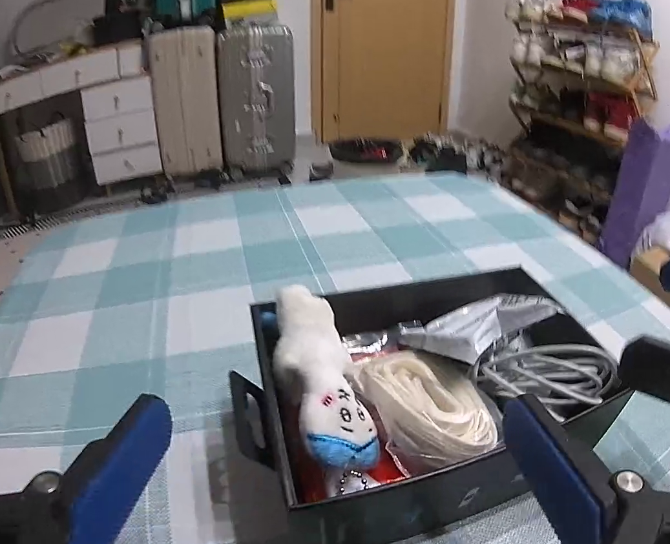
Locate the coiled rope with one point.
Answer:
(438, 402)

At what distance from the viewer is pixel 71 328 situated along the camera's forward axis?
291 millimetres

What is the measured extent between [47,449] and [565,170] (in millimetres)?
1741

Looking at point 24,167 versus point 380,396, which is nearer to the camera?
point 380,396

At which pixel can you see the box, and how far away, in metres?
(406,512), 0.138 metres

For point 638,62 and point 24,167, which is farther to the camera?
point 24,167

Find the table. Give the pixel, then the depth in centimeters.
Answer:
[95, 305], 32.0 centimeters

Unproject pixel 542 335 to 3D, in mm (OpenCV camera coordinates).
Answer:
(129, 39, 221)

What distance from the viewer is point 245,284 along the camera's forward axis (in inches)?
13.95

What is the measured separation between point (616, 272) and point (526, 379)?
311 millimetres

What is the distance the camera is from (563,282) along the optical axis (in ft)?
1.19

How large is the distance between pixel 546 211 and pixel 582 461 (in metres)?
1.75

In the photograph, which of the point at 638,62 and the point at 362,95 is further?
the point at 362,95

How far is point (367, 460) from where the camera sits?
147 millimetres

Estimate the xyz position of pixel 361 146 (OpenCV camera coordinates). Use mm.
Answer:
(93, -446, 1361)

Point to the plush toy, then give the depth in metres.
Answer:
(322,370), 0.163 metres

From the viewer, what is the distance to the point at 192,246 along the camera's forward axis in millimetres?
415

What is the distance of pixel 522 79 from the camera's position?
1.55 meters

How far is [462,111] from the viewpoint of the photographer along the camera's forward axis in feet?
7.94

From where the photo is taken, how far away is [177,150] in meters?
1.70

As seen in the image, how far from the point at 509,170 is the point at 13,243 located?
2435 millimetres
